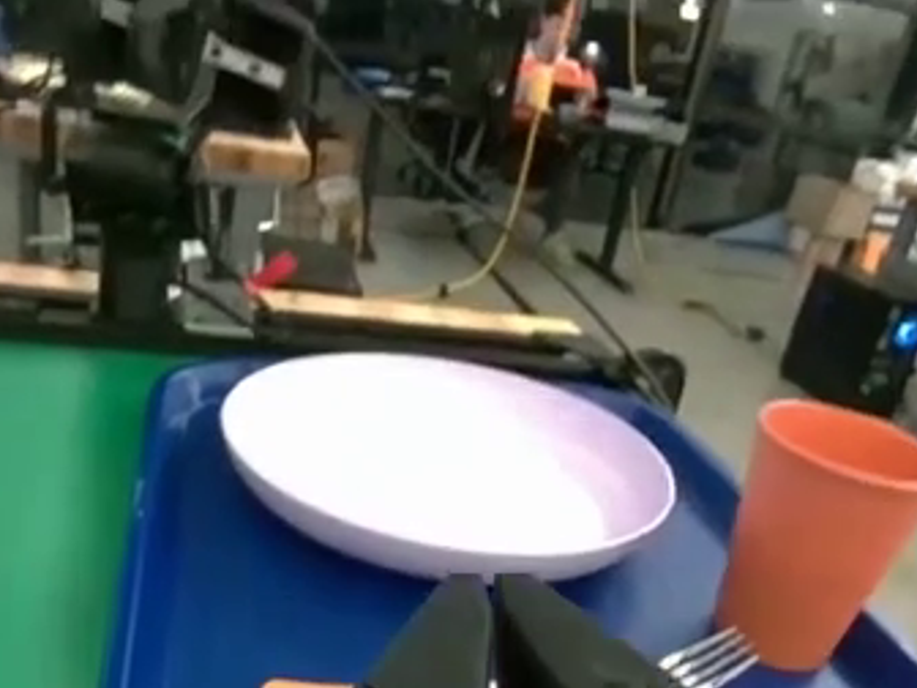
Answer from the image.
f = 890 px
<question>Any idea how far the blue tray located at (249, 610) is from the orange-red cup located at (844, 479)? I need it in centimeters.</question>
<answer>25.1 cm.</answer>
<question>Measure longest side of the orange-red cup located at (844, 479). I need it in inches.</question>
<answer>4.5 in.</answer>
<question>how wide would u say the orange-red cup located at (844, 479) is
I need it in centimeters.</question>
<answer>6.7 cm.</answer>
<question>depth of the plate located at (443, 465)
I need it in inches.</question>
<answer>20.9 in.</answer>
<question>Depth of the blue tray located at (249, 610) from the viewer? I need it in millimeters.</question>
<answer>379 mm.</answer>
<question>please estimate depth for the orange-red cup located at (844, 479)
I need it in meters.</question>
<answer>0.358 m.</answer>
